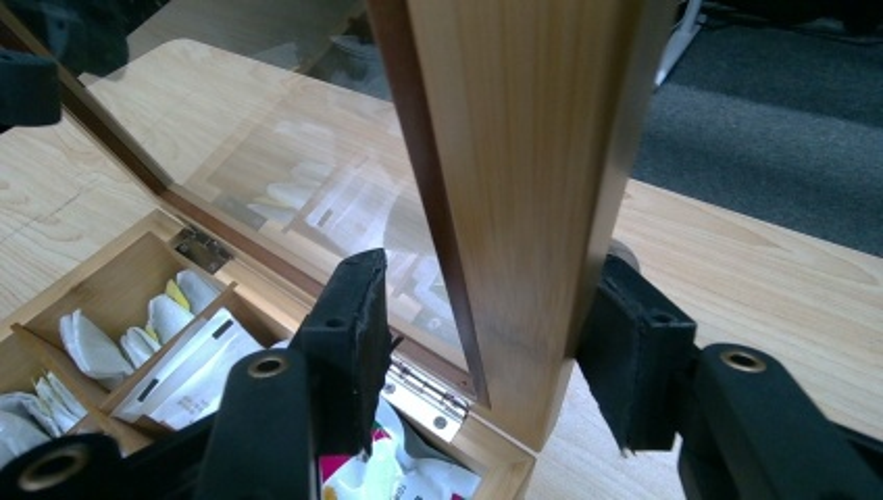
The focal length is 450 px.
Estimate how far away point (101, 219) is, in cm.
35.3
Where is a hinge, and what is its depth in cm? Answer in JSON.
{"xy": [417, 394], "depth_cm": 17.0}
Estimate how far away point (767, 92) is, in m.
1.411
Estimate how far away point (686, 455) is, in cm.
6.6
